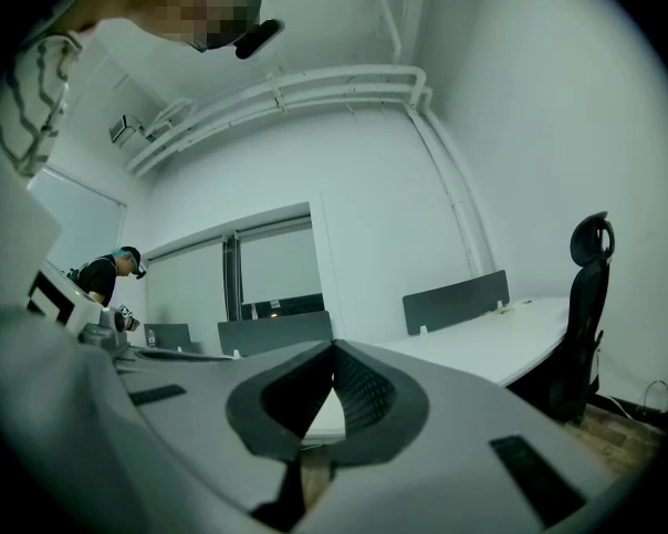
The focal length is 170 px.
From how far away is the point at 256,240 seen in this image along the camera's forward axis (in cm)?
134.9

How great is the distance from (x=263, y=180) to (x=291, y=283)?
2.912 ft

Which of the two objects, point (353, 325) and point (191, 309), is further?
point (191, 309)

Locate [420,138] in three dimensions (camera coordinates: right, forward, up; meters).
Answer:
(0.809, 1.203, 1.187)

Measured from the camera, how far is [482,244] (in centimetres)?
99.8

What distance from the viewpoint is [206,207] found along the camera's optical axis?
1256 millimetres

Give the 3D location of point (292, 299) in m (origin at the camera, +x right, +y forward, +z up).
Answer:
(-0.319, 1.258, -0.248)

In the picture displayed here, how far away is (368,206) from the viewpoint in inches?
44.68

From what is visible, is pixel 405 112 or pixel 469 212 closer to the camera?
pixel 469 212

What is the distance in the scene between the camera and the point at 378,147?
3.965ft

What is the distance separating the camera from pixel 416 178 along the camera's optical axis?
1.142 m

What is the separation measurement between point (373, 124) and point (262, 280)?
1.744 metres

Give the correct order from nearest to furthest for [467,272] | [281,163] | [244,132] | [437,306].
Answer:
[437,306] < [467,272] < [281,163] < [244,132]

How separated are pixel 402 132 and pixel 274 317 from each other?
1.876 meters

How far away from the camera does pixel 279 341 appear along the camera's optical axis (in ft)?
3.145

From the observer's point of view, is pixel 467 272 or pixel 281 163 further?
pixel 281 163

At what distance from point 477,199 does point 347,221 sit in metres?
1.054

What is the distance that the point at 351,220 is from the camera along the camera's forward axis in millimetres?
1130

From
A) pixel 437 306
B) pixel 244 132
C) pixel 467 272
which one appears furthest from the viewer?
pixel 244 132

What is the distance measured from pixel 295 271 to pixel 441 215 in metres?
1.199

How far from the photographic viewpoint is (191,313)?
4.123ft

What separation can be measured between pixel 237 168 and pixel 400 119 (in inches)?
65.71

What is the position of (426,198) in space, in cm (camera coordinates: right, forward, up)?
(70.2, 111.2, 51.7)
